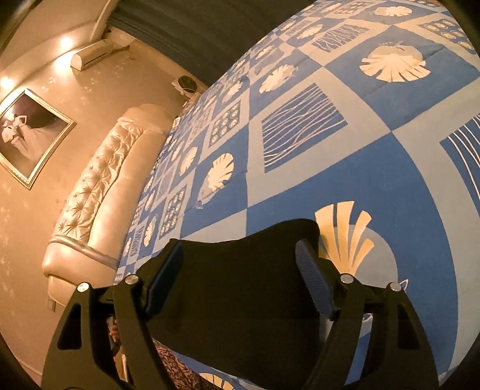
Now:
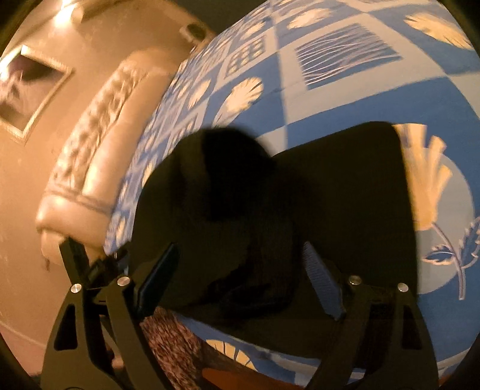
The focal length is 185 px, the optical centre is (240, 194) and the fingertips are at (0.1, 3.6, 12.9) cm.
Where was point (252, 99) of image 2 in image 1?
[225, 178]
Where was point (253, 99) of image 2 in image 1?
[226, 178]
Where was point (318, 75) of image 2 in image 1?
[274, 156]
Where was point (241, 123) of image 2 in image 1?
[216, 202]
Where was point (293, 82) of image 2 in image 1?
[256, 163]
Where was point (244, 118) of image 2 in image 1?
[219, 198]
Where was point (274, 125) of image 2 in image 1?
[239, 207]
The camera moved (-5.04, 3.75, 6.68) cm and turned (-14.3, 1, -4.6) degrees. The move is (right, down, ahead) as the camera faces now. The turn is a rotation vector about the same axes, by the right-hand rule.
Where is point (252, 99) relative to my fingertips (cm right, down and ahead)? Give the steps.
In image 1: (225, 178)
Lens distortion: too large to triangulate
Depth ≈ 29.4 cm
Right of the camera ≈ 2.1 cm
Down from the camera ≈ -16.7 cm
From the fingertips = (right, down, depth) - fingertips = (2.1, -16.7, 29.4) - (0.1, 3.6, 12.9) = (2.0, -20.3, 16.5) cm
Is that point where the fingertips would close? no
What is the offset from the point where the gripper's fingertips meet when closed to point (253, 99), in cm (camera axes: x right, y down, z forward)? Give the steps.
In image 1: (226, 178)
Lens distortion: too large to triangulate
Depth ≈ 29.2 cm
Right of the camera ≈ 2.3 cm
Down from the camera ≈ -16.7 cm
From the fingertips = (right, down, depth) - fingertips = (2.3, -16.7, 29.2) - (0.1, 3.6, 12.9) = (2.2, -20.3, 16.3) cm
Is that point where the fingertips would close? no
